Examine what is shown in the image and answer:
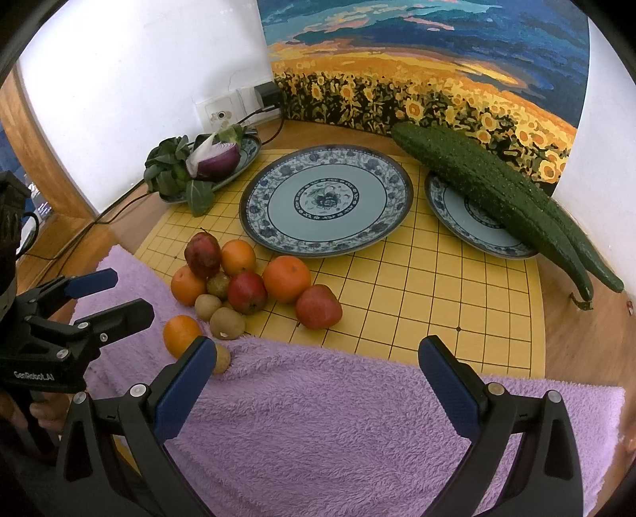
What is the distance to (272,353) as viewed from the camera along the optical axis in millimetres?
153

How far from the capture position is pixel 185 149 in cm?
26.6

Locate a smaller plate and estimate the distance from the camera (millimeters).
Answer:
[473, 221], 200 millimeters

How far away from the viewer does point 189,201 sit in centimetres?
26.5

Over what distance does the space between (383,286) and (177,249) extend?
0.226 m

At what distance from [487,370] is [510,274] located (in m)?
0.091

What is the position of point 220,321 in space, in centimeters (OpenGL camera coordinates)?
(-7.1, -3.9, -16.3)

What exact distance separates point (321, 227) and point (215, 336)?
0.429 ft

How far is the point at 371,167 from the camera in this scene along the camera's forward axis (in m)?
0.259

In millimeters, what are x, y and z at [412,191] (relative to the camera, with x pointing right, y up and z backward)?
(88, 71, -211)

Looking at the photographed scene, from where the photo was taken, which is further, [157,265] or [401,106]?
[401,106]

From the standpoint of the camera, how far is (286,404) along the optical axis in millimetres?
135

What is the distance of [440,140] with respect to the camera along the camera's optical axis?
20.6 cm

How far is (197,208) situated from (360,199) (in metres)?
0.193

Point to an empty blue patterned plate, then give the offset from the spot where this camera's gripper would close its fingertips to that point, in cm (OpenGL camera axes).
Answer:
[326,199], offset (0.7, 10.5, -11.4)

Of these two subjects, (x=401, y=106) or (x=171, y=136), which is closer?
(x=401, y=106)

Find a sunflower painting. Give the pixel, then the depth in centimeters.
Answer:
(429,72), 20.5 centimeters

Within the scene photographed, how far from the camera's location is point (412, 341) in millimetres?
155

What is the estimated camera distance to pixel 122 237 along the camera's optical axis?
303 millimetres

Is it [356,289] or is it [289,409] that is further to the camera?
[356,289]
